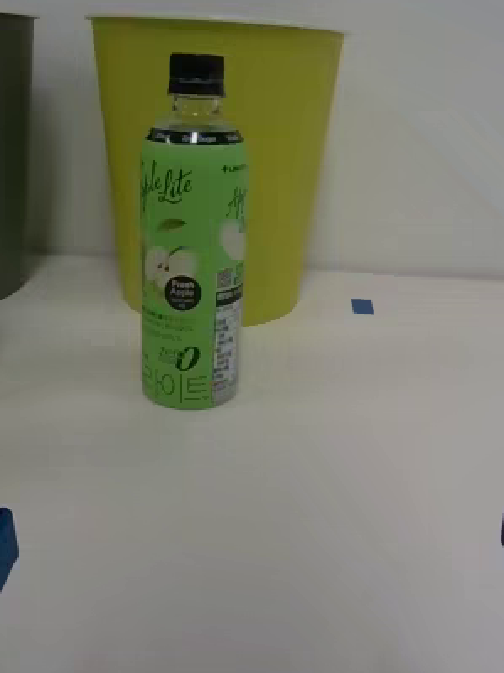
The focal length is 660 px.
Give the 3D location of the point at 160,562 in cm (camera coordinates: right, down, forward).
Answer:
(-4.0, 10.0, 29.5)

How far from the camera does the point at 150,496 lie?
13.28 inches

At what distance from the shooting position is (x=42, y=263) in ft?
2.218

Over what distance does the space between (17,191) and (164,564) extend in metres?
0.387

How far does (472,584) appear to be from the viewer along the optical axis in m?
0.293

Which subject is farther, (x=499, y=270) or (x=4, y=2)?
(x=499, y=270)

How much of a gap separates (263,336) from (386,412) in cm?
13.6

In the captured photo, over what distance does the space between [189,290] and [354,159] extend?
13.75 inches

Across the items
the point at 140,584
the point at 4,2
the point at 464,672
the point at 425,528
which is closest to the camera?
the point at 464,672

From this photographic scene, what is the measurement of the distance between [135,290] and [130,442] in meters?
0.202

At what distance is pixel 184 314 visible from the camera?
0.387m

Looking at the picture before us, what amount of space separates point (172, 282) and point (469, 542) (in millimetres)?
209

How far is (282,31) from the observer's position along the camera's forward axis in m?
0.446

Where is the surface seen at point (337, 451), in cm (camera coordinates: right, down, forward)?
(5.0, 6.7, 38.6)

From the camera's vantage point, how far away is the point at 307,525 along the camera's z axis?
1.065 ft

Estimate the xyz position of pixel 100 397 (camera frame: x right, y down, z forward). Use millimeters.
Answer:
(-97, 39, 427)

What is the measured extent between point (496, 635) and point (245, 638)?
10.2 centimetres

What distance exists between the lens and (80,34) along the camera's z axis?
2.026 ft

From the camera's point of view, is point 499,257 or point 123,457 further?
point 499,257

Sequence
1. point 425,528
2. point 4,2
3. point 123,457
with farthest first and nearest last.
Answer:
point 4,2, point 123,457, point 425,528

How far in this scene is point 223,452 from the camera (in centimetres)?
37.8

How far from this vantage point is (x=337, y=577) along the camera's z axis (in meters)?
0.293

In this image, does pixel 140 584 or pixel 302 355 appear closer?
pixel 140 584
